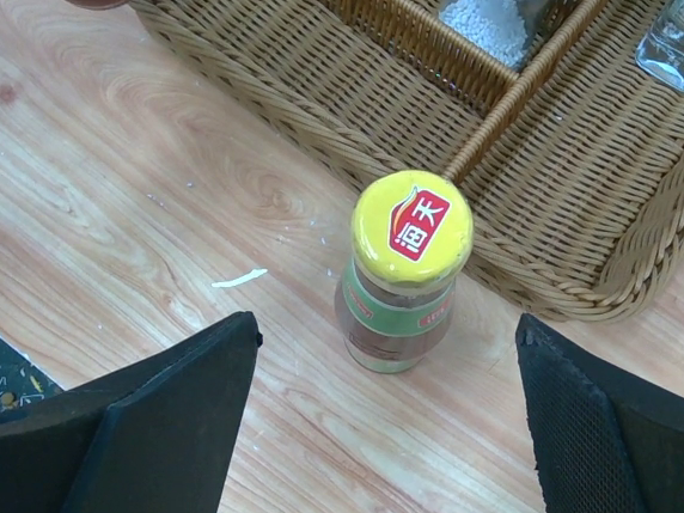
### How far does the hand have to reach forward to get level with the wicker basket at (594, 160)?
~19.6 centimetres

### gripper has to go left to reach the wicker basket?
no

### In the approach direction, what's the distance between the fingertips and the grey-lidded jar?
~21.5 centimetres

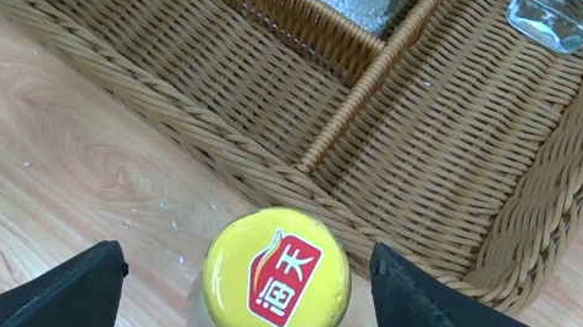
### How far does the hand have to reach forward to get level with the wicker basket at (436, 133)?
~15.7 centimetres

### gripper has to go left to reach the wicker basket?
no

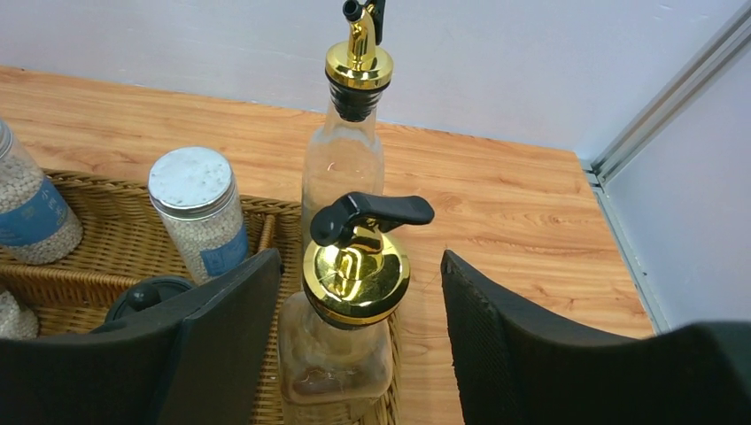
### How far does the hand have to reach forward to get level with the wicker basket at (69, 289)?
~7.4 centimetres

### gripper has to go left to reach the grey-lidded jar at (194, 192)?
yes

